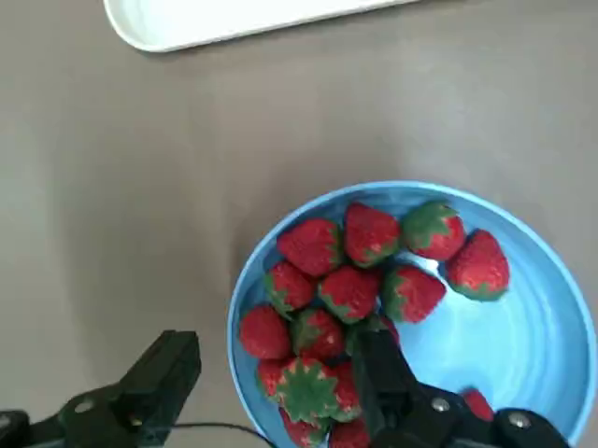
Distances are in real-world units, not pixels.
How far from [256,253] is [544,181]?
164 mm

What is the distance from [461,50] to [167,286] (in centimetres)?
23.7

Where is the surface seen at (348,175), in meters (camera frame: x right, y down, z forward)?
(0.028, -0.031, 0.218)

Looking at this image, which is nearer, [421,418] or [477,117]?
[421,418]

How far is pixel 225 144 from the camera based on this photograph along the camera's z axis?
9.17 inches

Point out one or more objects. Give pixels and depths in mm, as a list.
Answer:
- blue bowl (528, 323): 201 mm

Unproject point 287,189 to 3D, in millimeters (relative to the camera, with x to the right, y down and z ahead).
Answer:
(-9, -24, 228)

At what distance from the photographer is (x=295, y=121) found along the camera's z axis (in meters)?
0.221

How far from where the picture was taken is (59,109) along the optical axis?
0.256m

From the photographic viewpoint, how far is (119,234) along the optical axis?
26.0 cm

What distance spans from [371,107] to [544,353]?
16.9cm

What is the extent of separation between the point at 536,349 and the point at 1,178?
387 millimetres

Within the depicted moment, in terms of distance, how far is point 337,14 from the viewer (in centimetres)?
20.2

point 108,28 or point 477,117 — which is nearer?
point 477,117

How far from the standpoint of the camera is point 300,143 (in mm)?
222

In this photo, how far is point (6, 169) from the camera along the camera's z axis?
0.899ft

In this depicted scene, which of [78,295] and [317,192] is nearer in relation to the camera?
[317,192]

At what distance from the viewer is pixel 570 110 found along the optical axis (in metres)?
0.188
